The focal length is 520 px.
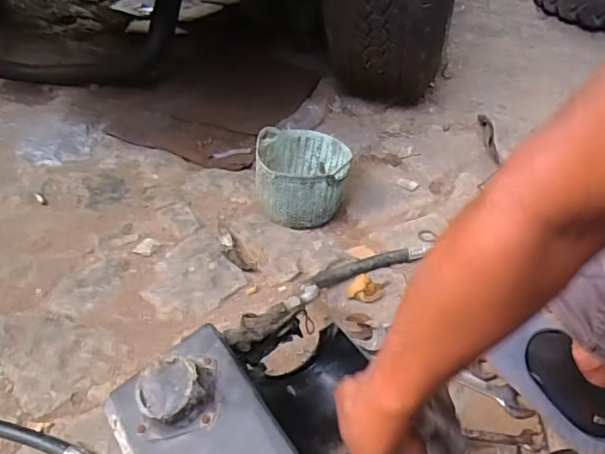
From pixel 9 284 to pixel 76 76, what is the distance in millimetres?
667

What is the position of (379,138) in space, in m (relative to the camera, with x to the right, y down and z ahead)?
(0.185, -0.212, 1.254)

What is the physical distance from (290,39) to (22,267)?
98.5 centimetres

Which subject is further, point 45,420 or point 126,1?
point 126,1

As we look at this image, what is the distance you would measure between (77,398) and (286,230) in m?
0.434

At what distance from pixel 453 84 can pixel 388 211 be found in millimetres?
648

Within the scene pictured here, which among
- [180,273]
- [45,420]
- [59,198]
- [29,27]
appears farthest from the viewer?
[29,27]

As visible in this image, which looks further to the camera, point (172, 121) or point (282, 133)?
point (172, 121)

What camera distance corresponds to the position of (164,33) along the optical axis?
1484 mm

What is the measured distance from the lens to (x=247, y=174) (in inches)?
43.58

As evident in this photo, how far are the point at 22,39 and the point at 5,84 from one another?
0.258 metres

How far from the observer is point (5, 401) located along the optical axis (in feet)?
2.268

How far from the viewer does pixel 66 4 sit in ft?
5.592

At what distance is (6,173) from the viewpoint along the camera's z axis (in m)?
1.051

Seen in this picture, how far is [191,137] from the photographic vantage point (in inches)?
46.72

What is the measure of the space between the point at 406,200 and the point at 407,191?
40 millimetres

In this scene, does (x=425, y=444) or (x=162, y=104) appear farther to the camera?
(x=162, y=104)

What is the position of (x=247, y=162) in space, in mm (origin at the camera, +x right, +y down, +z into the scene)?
(-118, -139, 1134)

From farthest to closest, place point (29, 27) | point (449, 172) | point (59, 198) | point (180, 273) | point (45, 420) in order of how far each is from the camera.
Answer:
1. point (29, 27)
2. point (449, 172)
3. point (59, 198)
4. point (180, 273)
5. point (45, 420)

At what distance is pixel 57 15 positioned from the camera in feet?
5.409

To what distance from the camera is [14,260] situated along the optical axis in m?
0.889

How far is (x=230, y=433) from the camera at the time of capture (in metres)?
0.513

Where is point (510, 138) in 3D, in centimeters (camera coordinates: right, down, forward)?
(47.5, -20.3, 117.9)
